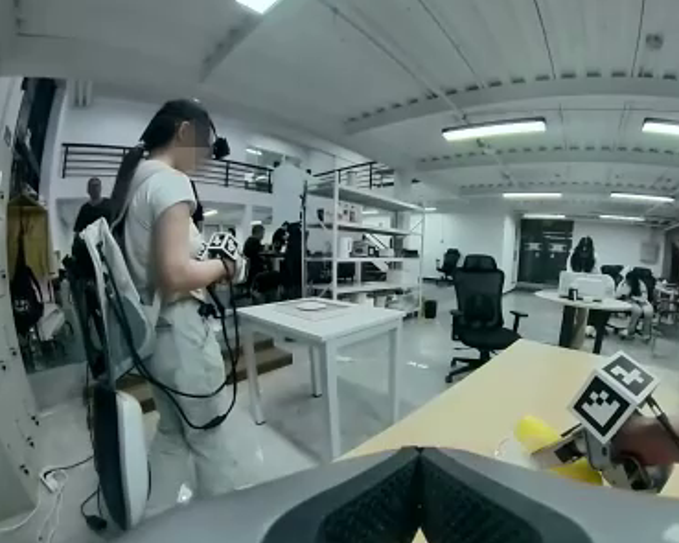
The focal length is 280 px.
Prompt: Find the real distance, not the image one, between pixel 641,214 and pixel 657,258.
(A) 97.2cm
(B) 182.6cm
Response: A

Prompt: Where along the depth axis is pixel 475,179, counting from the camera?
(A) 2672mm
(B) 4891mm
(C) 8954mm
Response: B

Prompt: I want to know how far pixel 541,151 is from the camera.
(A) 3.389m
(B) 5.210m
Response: A

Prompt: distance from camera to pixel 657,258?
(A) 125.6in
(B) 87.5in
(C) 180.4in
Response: A

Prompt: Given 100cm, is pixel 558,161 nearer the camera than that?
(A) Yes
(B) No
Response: B

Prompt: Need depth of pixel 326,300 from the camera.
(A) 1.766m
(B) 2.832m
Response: A

